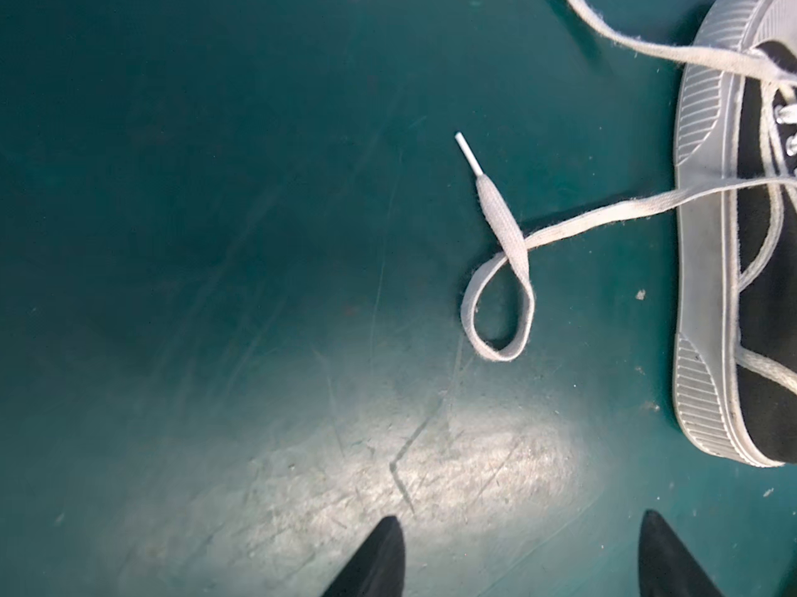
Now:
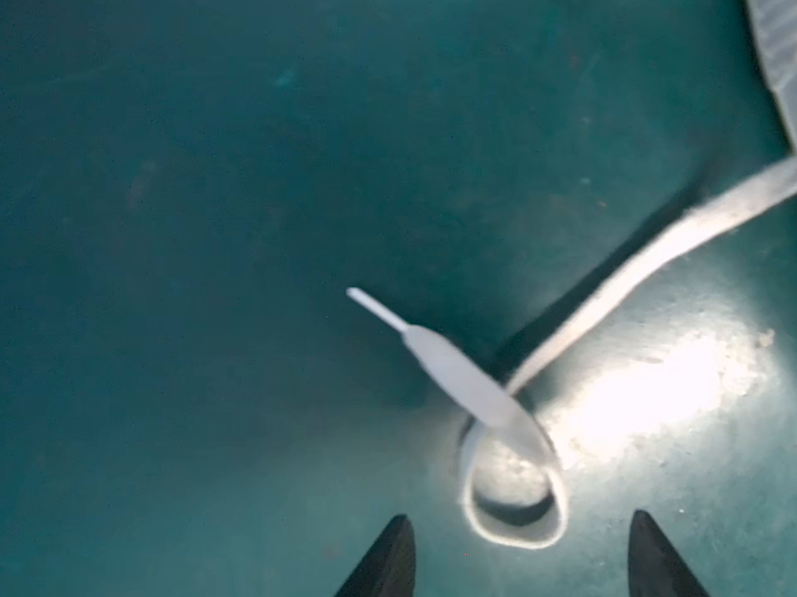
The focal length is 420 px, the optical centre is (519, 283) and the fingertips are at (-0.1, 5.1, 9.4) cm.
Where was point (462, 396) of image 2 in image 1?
[497, 229]
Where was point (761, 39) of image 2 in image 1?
[677, 140]
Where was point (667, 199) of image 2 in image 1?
[621, 191]
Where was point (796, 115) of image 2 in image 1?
[683, 177]
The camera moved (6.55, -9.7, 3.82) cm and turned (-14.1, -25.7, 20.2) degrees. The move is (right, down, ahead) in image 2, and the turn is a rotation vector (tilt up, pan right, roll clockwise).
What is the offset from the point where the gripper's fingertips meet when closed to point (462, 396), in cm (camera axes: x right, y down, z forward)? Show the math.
Same point in image 1: (497, 229)
Lens distortion: small
With the camera's turn undone = (497, 229) rotated by (14.1, 25.7, -20.2) degrees = (655, 87)
Parallax in y = 87 - 396 = -309 px
Pixels from centre = 87 - 283 = -196 px
Depth = (focal length * move down - pixels from centre * move ahead) / parallax = (420 * (-9.7) - (-196) * 3.82) / (-309) = (-4074 - (-748.72)) / (-309) = -3325.28 / (-309) = 10.8 cm
Right of the camera ≈ -1.4 cm
Down from the camera ≈ 2.7 cm
From the fingertips = (right, down, depth) - fingertips = (-1.4, 2.7, 10.8) - (-0.1, 5.1, 9.4) = (-1.3, -2.4, 1.4) cm
Between the fingers? no
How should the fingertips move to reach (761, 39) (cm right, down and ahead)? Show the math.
Same point in image 1: (677, 140)
Lens distortion: small
With the camera's turn undone = (677, 140) rotated by (14.1, 25.7, -20.2) degrees = (885, -185)
Parallax in y = -185 - 39 = -224 px
Pixels from centre = -185 - 283 = -468 px
Depth = (focal length * move down - pixels from centre * move ahead) / parallax = (420 * (-9.7) - (-468) * 3.82) / (-224) = (-4074 - (-1787.76)) / (-224) = -2286.24 / (-224) = 10.2 cm
Right of the camera ≈ 5.9 cm
Down from the camera ≈ -5.6 cm
From the fingertips = (right, down, depth) - fingertips = (5.9, -5.6, 10.2) - (-0.1, 5.1, 9.4) = (6.0, -10.7, 0.8) cm
Between the fingers? no
